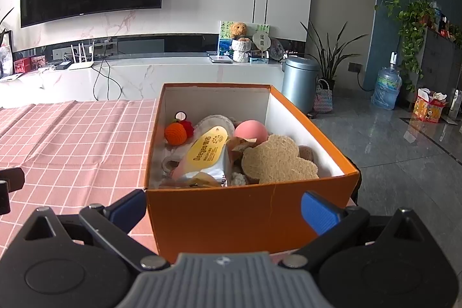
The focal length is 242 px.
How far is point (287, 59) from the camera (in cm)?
156.9
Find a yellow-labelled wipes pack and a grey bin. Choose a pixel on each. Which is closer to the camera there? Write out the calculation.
Yellow-labelled wipes pack: pixel (208, 152), depth ≈ 28.8 cm
Grey bin: pixel (300, 82), depth ≈ 153.2 cm
Comparison: 28.8 < 153.2
Closer: yellow-labelled wipes pack
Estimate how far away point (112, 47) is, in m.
1.614
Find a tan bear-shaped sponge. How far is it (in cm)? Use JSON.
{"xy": [279, 161], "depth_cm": 29.1}
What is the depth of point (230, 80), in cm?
167.7
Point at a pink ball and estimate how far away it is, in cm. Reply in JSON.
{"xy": [250, 131], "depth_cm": 34.8}
